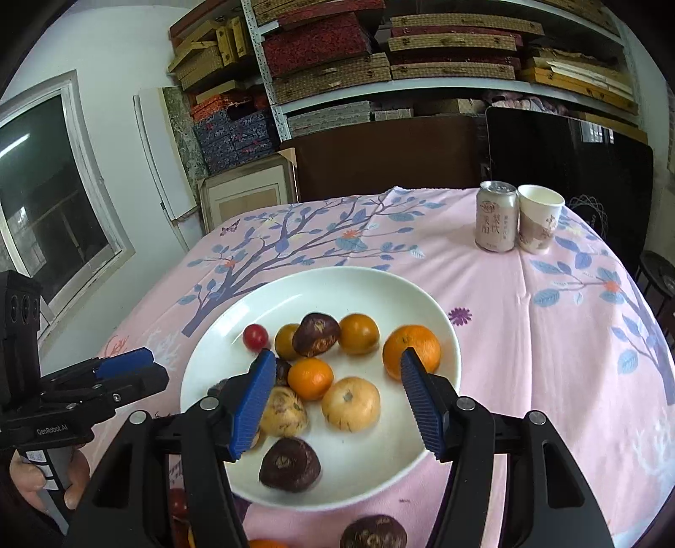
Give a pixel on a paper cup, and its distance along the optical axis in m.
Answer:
(539, 218), 0.259 m

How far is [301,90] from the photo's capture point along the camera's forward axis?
90.7 centimetres

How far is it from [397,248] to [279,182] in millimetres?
967

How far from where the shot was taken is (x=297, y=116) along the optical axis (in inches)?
40.95

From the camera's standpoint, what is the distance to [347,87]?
0.871 meters

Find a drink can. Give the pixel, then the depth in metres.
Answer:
(496,216), 0.291 metres

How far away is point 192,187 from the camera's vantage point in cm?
131.6

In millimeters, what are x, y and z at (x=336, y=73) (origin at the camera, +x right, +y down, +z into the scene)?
(-11, -902, 822)

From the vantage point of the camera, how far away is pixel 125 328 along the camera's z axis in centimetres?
36.4

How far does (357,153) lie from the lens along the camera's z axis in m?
1.031

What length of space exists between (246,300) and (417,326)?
202mm

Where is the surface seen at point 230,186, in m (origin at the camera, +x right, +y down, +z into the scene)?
(-0.589, -0.542, 1.242)

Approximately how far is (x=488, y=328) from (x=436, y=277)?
0.101 meters

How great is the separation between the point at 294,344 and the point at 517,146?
105.5 cm

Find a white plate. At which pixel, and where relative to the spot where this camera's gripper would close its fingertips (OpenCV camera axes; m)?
[397, 449], offset (0.039, 0.076, 0.022)

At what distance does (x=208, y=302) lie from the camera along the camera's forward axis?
37.9 cm

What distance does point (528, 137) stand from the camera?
0.671 metres

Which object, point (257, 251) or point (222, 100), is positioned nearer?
point (257, 251)

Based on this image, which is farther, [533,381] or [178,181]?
[178,181]
